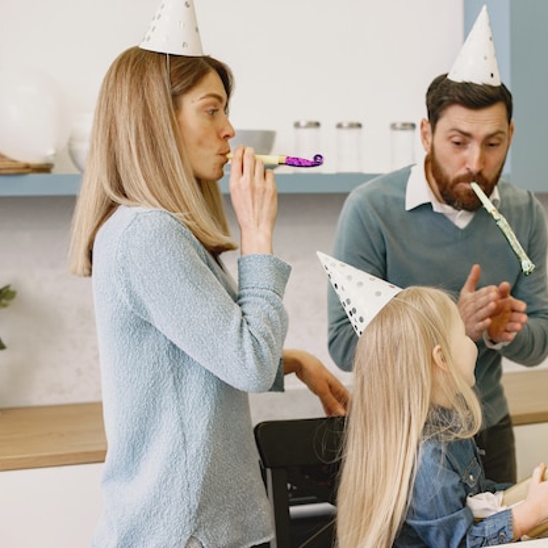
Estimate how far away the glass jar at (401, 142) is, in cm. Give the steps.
Endpoints: (402, 121), (405, 166)
Physical size ~ 12.5 cm
Apparent size = sqrt((405 - 402)**2 + (166 - 121)**2) = 45 px
Focal length ~ 1070 px
Depth = focal length * physical size / apparent size = 1070 * 12.5 / 45 = 297.2 cm
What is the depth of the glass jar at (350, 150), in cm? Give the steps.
Endpoints: (349, 121), (349, 172)
Physical size ~ 13.8 cm
Apparent size = 172 - 121 = 51 px
Depth = focal length * physical size / apparent size = 1070 * 13.8 / 51 = 289.5 cm
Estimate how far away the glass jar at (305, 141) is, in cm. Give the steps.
Endpoints: (306, 120), (306, 158)
Physical size ~ 10.0 cm
Apparent size = 158 - 120 = 38 px
Depth = focal length * physical size / apparent size = 1070 * 10.0 / 38 = 281.6 cm
